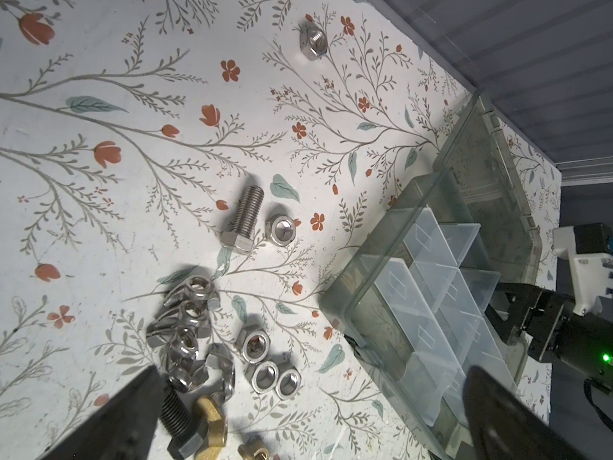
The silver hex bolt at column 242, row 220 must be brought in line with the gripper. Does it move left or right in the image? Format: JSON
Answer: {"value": "right"}
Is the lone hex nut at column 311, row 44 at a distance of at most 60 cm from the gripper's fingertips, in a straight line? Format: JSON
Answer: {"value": true}
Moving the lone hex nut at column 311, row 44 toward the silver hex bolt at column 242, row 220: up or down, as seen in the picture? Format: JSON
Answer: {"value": "down"}
